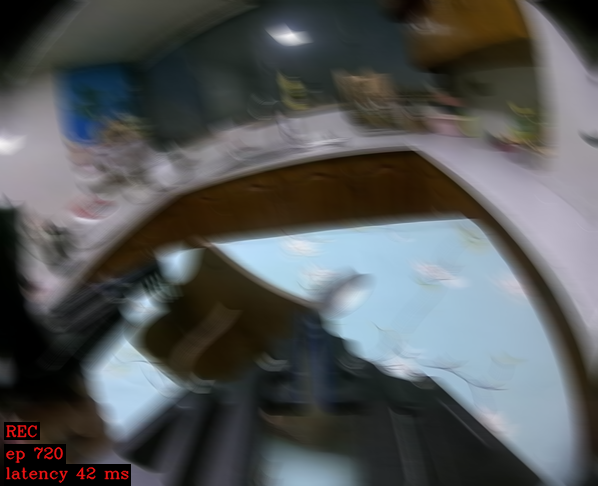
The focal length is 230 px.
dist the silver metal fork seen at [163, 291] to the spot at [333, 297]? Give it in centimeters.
14.7 centimeters
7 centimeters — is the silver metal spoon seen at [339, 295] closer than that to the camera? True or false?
false
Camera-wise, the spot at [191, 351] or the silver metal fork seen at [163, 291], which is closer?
the spot at [191, 351]
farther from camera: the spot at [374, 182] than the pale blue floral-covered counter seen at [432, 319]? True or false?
true
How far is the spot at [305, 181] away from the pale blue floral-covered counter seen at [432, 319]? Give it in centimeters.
100.6 centimeters
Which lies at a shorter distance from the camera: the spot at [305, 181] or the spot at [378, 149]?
the spot at [378, 149]
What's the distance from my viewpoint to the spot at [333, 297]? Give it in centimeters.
12.1 centimeters
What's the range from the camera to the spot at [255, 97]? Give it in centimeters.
155.2 centimeters
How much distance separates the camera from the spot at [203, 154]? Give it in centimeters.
172.5 centimeters
